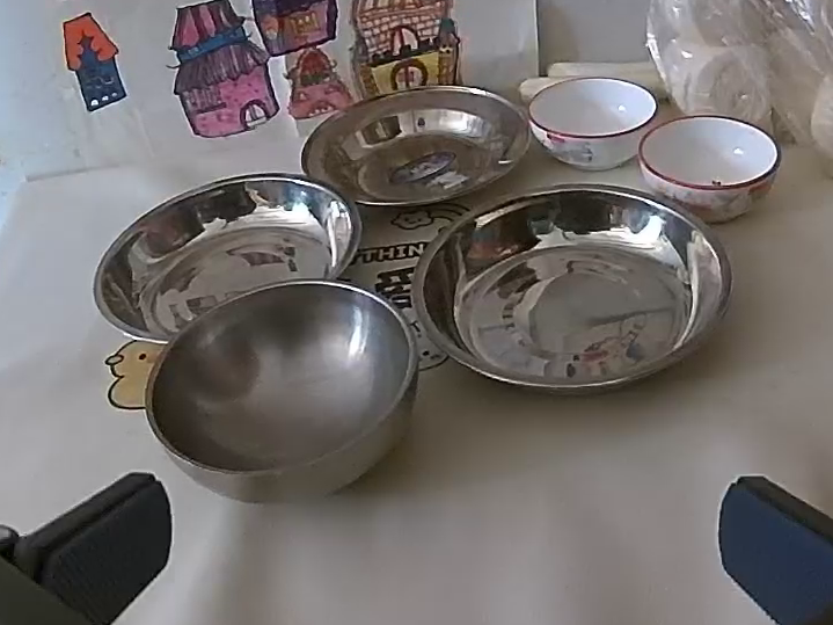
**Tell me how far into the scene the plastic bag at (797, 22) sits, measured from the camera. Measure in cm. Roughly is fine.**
approximately 49 cm

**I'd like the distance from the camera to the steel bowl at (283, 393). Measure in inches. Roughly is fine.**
approximately 16 in

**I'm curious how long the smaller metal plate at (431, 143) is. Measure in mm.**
approximately 159 mm

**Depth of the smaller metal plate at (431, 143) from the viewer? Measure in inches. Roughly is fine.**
approximately 25 in

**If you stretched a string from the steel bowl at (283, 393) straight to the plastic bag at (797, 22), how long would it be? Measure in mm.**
approximately 382 mm

